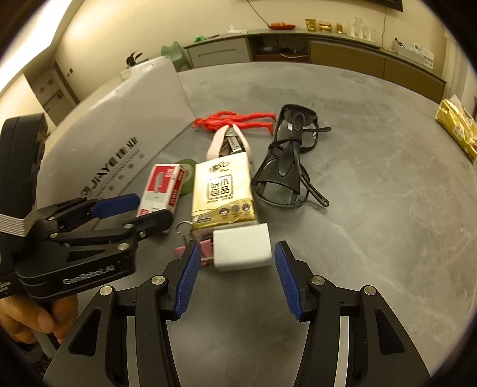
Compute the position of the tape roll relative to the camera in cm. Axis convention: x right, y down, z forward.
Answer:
(-5.4, -0.9, 18.6)
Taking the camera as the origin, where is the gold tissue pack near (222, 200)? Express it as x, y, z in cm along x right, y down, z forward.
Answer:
(-1.2, 0.2, 13.5)
